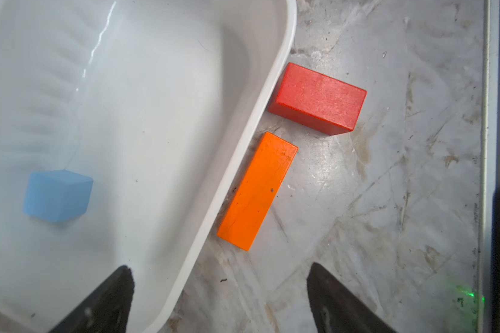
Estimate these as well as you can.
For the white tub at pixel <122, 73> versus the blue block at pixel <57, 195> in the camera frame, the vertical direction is up.
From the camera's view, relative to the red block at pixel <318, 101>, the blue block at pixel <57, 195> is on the left.
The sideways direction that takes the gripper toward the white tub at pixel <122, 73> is left.
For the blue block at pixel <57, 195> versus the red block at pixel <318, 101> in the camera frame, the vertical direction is down.
